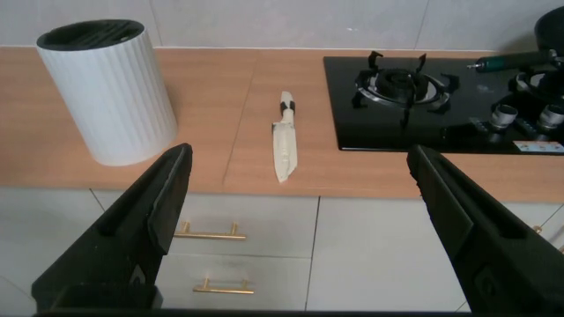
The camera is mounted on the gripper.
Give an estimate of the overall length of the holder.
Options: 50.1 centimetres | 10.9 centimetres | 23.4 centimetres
23.4 centimetres
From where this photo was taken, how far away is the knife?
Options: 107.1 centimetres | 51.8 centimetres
51.8 centimetres
